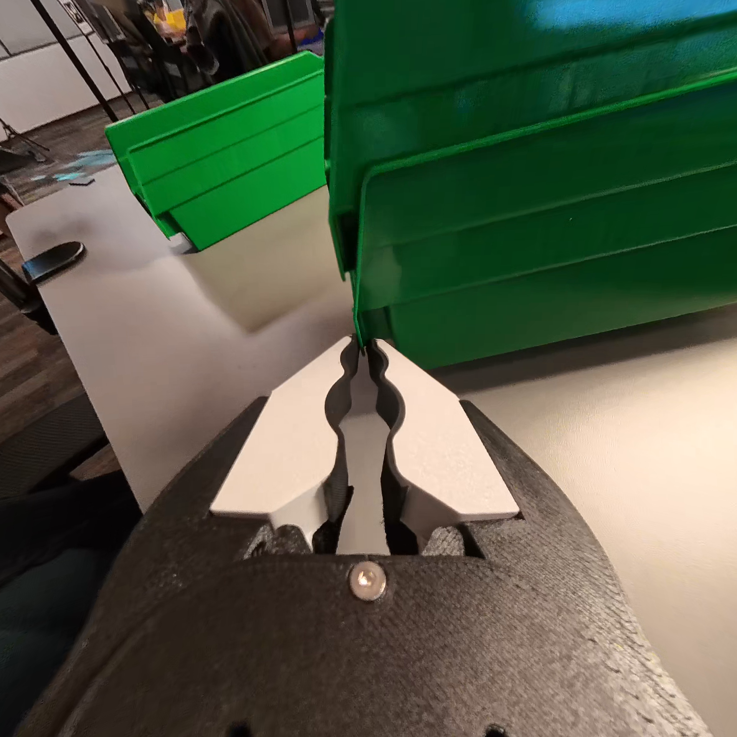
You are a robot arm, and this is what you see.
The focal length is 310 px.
Query: Is the point at (180,166) located more distant from the camera compared to the point at (324,418)?
Result: Yes.
Query: depth from camera for the point at (157,455)
A rough figure will do. Tell me briefly.
Result: Estimated at 20 centimeters.
Query: I need the actual distance from the point at (157,455) to the point at (306,125), not the on-screen one. A rough figure will do. Tell me briefly.
Result: roughly 35 centimeters
Query: Length of the straight line joining the point at (506,542) and the point at (180,166)? A rough figure will do. Tell me briefly.
Result: Estimated: 37 centimeters.
Query: How much distance lies between the point at (233,354) and the point at (324,418), point to point? A rough figure will do. Tell me briefly.
Result: About 19 centimeters, straight-line.
Query: Pick the farther one: the point at (306,125) or the point at (233,354). Tell me briefly.
Result: The point at (306,125) is deeper.
Query: Please tell me the depth of the point at (506,542) as seen from the camera. A rough figure will do. Tell me briefly.
Result: Its depth is about 6 centimeters.
